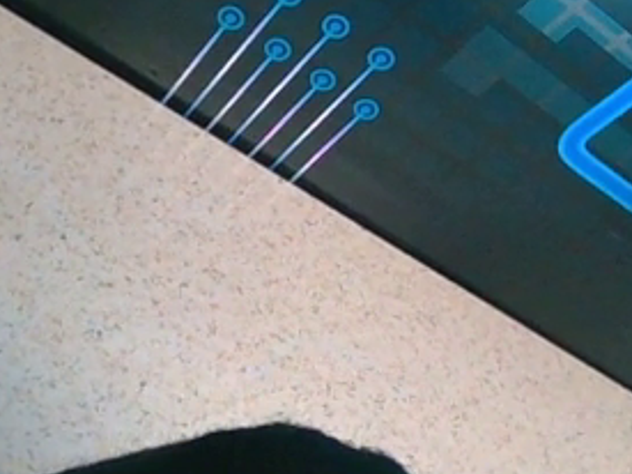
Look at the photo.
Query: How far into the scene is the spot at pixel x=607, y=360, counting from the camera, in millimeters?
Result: 765mm
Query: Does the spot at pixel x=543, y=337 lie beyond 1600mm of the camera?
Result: no
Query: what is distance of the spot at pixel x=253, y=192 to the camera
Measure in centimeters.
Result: 62.7cm
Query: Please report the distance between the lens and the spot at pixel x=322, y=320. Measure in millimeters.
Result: 606mm
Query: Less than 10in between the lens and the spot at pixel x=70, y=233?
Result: no
